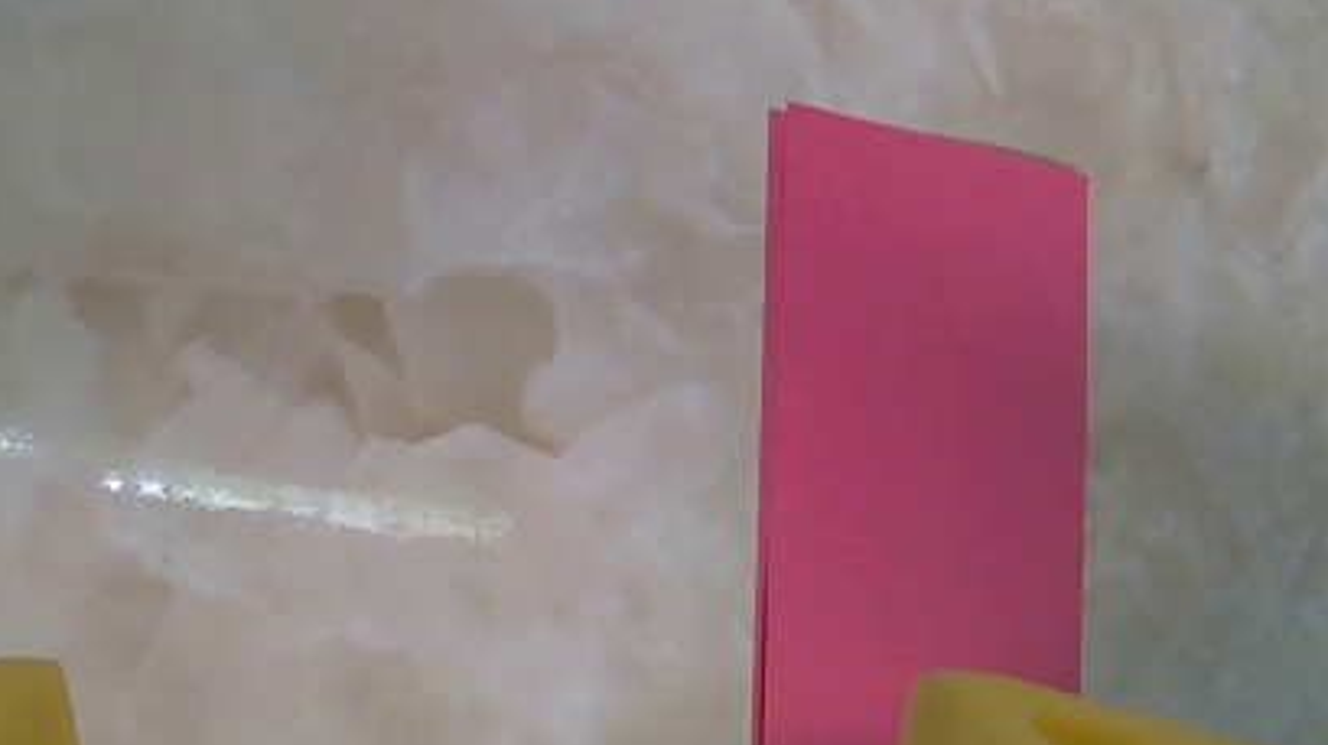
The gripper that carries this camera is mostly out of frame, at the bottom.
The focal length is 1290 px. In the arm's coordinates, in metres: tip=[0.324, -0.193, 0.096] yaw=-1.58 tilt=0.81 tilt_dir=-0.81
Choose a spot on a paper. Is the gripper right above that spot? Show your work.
Paper: pixel (926, 330)
Where the gripper would land: (92, 571)
Offset right in the picture ≈ 0.163 m
Offset up in the picture ≈ 0.033 m
Picture right, in the arm's axes = (cos(yaw), sin(yaw)) = (cos(-1.58), sin(-1.58)) = (-0.009, -1.000)
Picture up, in the arm's axes = (-sin(yaw), cos(yaw)) = (1.000, -0.009)
Move = offset right × picture right + offset up × picture up = 0.163 × (-0.009, -1.000) + 0.033 × (1.000, -0.009) = (0.032, -0.163) m
New position = tip + move = (0.324, -0.193) + (0.032, -0.163) = (0.356, -0.356) m
Length of the move = √(0.032² + (-0.163)²) = 0.166 m
Lined up (within 0.02 m)? 0.166 ≥ 0.02, so no
